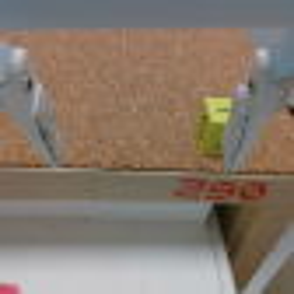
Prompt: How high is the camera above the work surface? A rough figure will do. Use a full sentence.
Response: The lens's height over the work surface is 0.21m.

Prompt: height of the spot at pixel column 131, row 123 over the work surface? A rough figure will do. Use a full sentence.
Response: The spot at pixel column 131, row 123 is 0.00m above the work surface.

